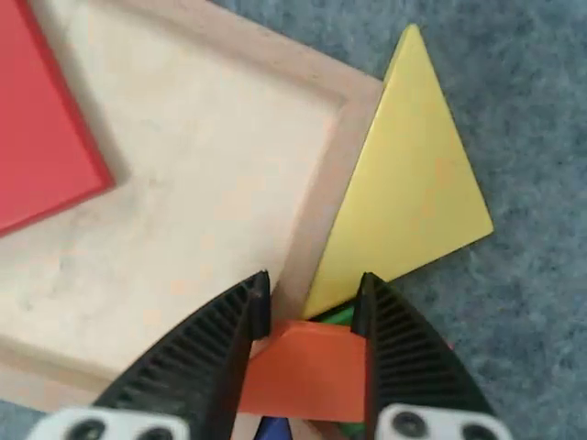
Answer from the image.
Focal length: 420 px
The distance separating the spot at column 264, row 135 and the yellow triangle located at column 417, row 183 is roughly 5.1 cm.
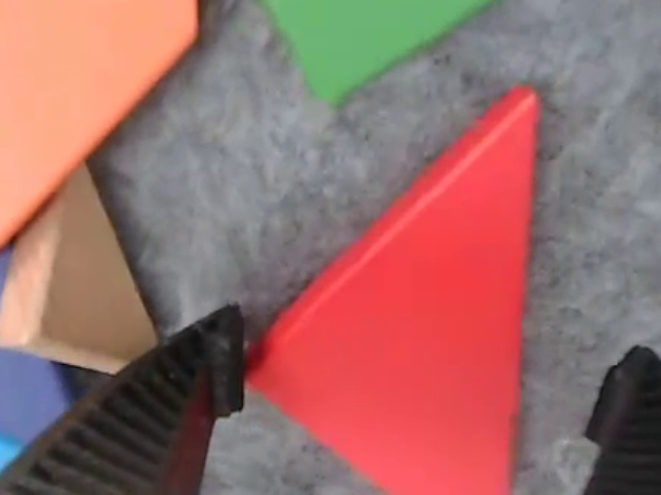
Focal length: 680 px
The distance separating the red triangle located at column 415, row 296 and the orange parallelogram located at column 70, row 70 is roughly 6.6 cm.
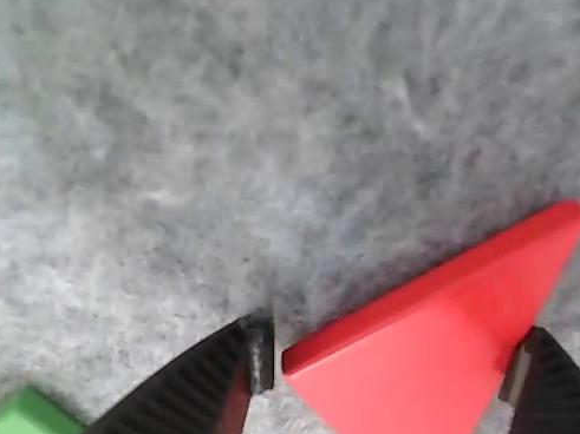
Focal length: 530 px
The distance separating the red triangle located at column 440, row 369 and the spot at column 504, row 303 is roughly 2.1 cm.
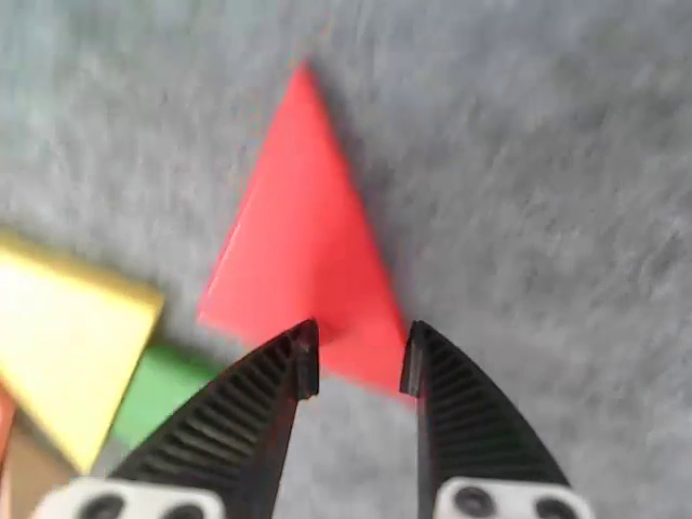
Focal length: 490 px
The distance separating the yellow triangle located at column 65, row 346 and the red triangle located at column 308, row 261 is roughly 6.9 cm.
